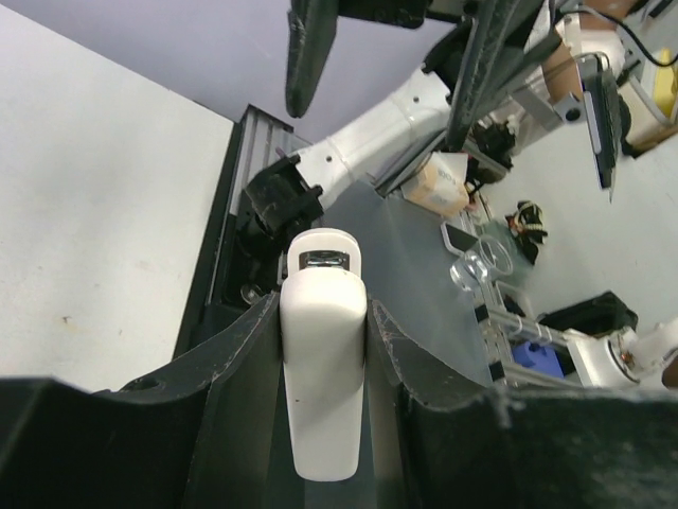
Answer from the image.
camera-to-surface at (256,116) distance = 746 millimetres
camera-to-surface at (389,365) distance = 86 millimetres
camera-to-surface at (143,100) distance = 613 millimetres
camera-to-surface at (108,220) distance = 481 millimetres
